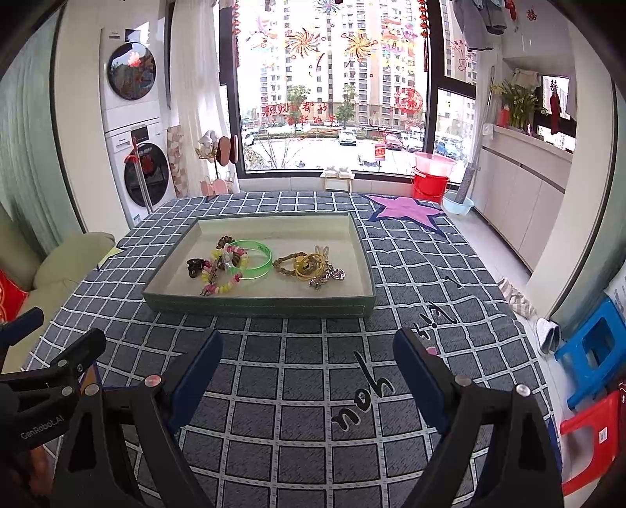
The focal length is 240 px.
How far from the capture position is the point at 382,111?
166.8 centimetres

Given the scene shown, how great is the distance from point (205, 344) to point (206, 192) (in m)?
2.024

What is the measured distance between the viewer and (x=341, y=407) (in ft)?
0.606

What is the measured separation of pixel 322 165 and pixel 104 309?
2093mm

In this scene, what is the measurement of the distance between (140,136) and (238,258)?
1.669m

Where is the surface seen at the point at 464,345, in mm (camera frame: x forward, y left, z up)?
(221, -180, -89)

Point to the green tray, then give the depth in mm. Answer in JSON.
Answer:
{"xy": [258, 305], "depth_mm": 256}

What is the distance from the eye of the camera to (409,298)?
0.286 metres

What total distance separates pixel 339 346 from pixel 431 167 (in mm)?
1862

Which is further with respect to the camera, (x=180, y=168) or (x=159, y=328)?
(x=180, y=168)

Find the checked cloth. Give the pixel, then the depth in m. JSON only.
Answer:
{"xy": [274, 391], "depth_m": 0.199}

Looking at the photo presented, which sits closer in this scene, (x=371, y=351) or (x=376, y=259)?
(x=371, y=351)

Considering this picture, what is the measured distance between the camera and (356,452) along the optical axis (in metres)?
0.150

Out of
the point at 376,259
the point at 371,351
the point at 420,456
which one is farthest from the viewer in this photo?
the point at 376,259

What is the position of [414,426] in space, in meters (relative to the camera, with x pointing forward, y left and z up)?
(0.161, -0.094, -0.140)

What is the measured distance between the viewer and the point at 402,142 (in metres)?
1.811

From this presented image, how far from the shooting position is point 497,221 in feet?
4.648

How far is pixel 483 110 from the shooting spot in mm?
1273

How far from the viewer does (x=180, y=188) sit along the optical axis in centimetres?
182.7
